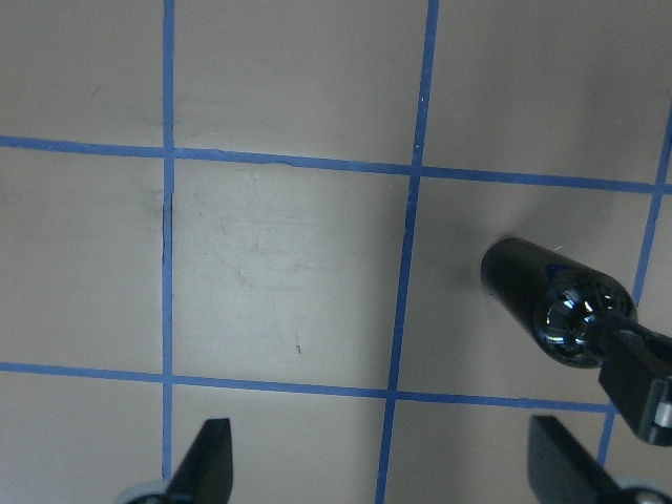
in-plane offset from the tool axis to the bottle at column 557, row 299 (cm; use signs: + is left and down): [-14, -1]
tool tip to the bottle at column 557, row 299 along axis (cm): 18
